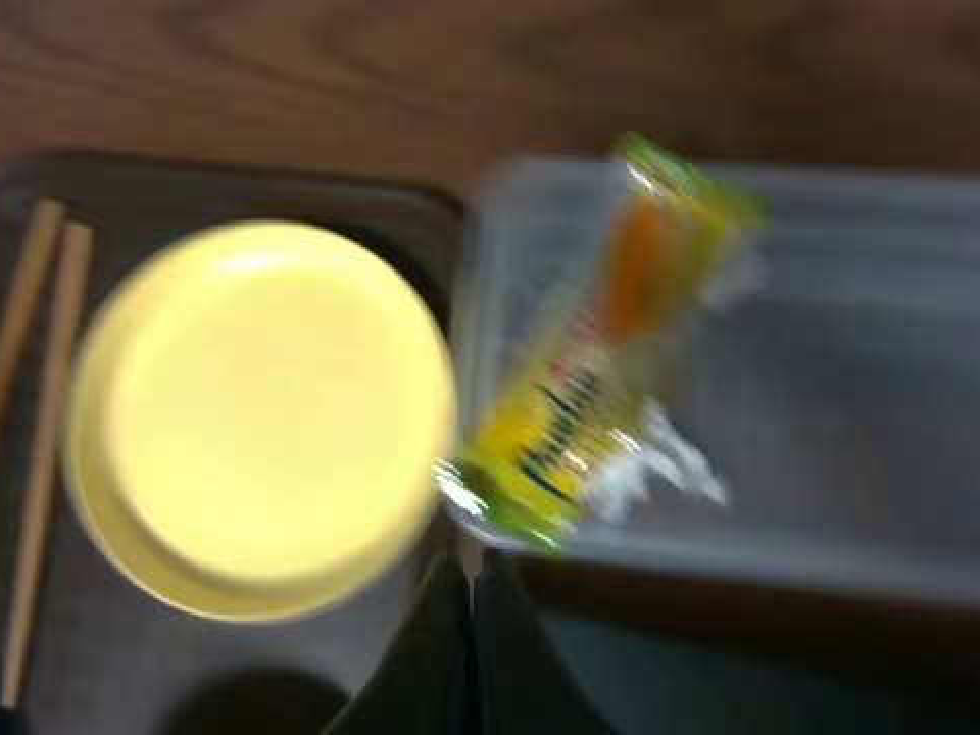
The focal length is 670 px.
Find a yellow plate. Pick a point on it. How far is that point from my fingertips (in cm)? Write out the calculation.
Where the fingertips would meet: at (456, 607), depth ≈ 9.5 cm
Yellow plate: at (262, 407), depth ≈ 32.5 cm
Ahead = object depth − fingertip depth = 32.5 − 9.5 = 23.0 cm
Right of the fingertips ≈ -9.5 cm
Down from the fingertips ≈ -1.4 cm
Straight-line distance = √(ahead² + right² + down²) = √(23.0² + (-9.5)² + (-1.4)²) = 24.9 cm
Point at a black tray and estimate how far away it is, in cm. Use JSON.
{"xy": [125, 652], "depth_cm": 31.0}
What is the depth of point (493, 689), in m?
0.061
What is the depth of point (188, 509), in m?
0.319
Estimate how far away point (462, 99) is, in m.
0.356
